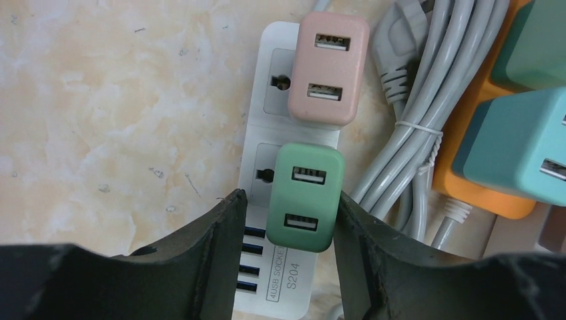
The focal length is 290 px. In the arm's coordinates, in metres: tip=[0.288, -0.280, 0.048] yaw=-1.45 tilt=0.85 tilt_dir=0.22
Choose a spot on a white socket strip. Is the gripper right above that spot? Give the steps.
White socket strip: at (281, 285)
Going straight down, the gripper lands at: (287, 197)
Offset right in the picture ~ -0.004 m
Offset up in the picture ~ -0.048 m
Picture right, in the arm's axes = (cos(yaw), sin(yaw)) = (cos(-1.45), sin(-1.45)) = (0.121, -0.993)
Picture up, in the arm's axes = (-sin(yaw), cos(yaw)) = (0.993, 0.121)
Move = offset right * picture right + offset up * picture up = -0.004 * (0.121, -0.993) + (-0.048) * (0.993, 0.121) = (-0.048, -0.002) m
Goal = tip + move = (0.288, -0.280) + (-0.048, -0.002) = (0.240, -0.282) m
Length of the move = sqrt((-0.048)**2 + (-0.002)**2) = 0.048 m
Lined up (within 0.02 m)? 0.048 >= 0.02, so no
